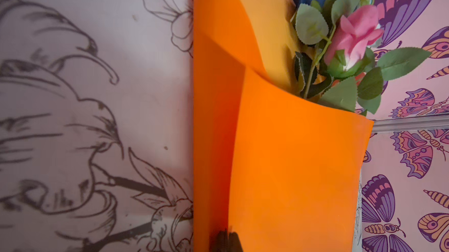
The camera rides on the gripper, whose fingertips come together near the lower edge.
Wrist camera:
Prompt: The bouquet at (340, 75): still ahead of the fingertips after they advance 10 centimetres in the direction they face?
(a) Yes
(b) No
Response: (a) Yes

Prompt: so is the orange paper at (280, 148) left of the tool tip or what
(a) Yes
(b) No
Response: (b) No

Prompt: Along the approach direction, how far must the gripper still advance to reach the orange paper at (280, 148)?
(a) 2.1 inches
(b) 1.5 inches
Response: (a) 2.1 inches

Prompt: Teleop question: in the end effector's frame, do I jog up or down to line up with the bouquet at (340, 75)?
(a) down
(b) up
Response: (b) up

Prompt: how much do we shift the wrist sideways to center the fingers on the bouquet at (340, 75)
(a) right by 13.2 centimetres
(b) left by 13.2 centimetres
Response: (a) right by 13.2 centimetres

